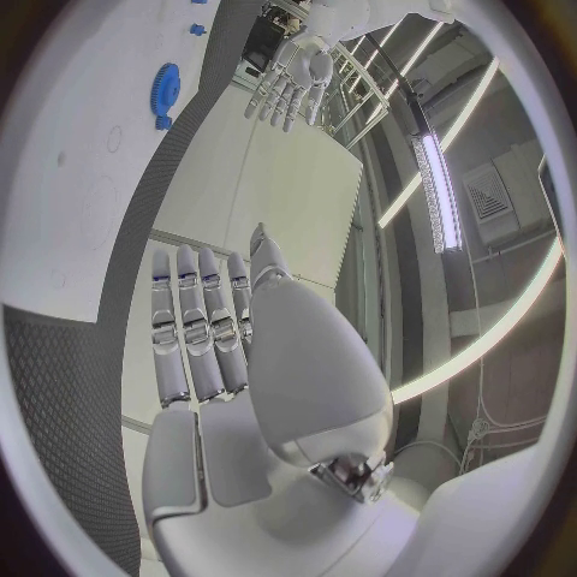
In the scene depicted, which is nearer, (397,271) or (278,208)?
(278,208)

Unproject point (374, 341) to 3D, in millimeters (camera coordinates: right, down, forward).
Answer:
(1159, 551, 1836)

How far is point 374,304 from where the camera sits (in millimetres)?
1885

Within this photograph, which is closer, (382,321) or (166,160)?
(166,160)

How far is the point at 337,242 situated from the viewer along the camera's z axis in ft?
3.725

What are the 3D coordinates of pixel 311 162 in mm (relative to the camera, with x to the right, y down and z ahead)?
(194, -679, 967)

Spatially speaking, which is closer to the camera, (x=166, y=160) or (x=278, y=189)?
(x=166, y=160)

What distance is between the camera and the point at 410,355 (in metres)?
1.664

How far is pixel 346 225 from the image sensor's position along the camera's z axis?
3.702 feet

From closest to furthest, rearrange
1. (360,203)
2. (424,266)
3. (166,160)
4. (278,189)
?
(166,160) → (278,189) → (424,266) → (360,203)

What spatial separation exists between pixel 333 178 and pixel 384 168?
1.411 metres

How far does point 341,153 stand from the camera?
0.997 metres

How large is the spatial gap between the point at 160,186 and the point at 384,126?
269.6 cm

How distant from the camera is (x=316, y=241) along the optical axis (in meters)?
1.094

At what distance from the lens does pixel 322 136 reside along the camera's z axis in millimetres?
938

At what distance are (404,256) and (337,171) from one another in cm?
144.9

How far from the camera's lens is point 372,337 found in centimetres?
187.8

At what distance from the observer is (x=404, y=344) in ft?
5.756

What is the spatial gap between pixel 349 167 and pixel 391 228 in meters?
1.221

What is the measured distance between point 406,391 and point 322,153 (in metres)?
2.044

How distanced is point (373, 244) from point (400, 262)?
441 mm

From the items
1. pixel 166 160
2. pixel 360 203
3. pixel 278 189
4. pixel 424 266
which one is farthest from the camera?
pixel 360 203

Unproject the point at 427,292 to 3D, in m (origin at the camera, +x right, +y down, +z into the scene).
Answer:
(1.730, 0.045, 1.499)
